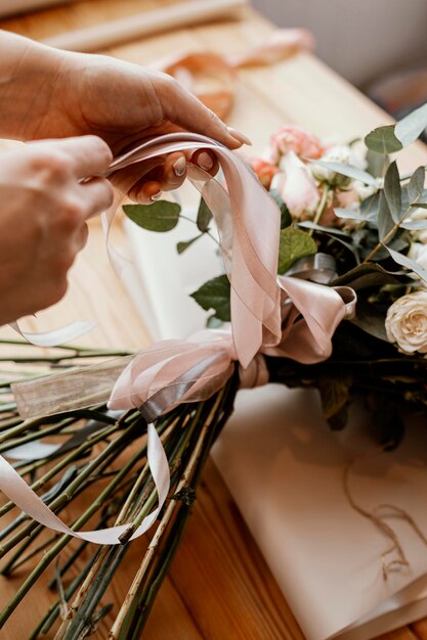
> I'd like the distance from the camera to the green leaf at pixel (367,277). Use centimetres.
Approx. 92.2cm
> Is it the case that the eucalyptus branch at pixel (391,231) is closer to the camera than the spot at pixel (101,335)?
Yes
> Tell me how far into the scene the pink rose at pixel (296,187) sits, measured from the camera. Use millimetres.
Approx. 974mm
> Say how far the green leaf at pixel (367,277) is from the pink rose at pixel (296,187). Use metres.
Approx. 0.112m
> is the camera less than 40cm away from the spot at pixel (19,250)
No
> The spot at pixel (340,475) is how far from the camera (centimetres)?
Approx. 99.8cm
